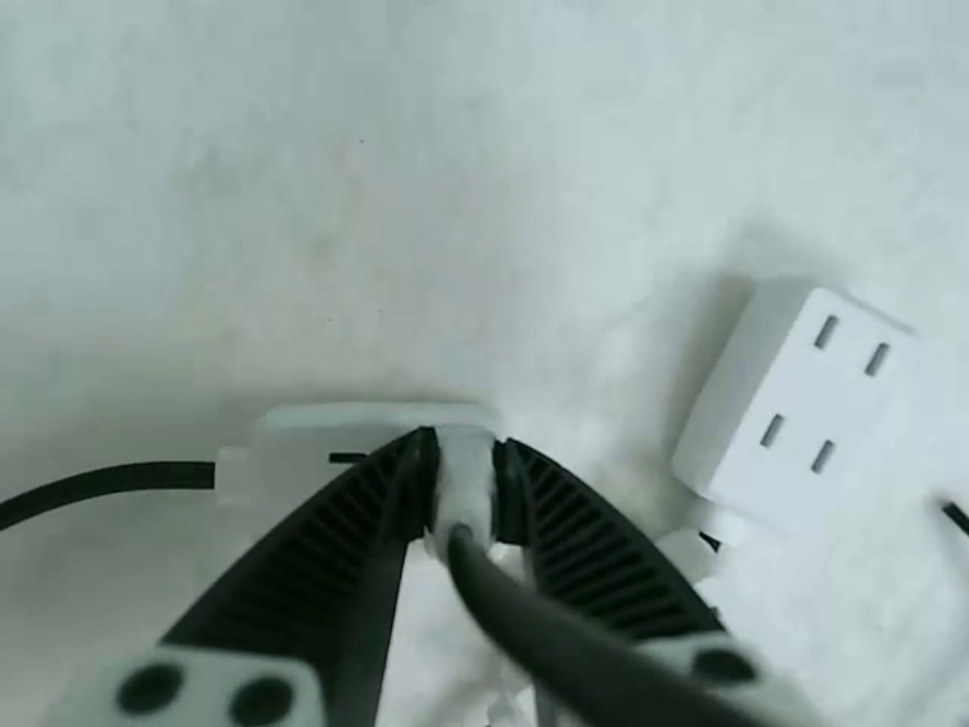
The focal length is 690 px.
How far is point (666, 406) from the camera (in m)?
0.151
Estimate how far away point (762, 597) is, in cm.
15.6
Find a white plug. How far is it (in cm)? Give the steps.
Position in the image: (812, 367)
Edge pixels: (725, 539), (851, 299)
Span in the image = sqrt((851 - 725)^2 + (539 - 299)^2) = 271 px
True span: about 5.4 cm
Distance = focal length * true span / span in the image = 690 * 5.4 / 271 = 13.7 cm
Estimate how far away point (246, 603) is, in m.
0.086
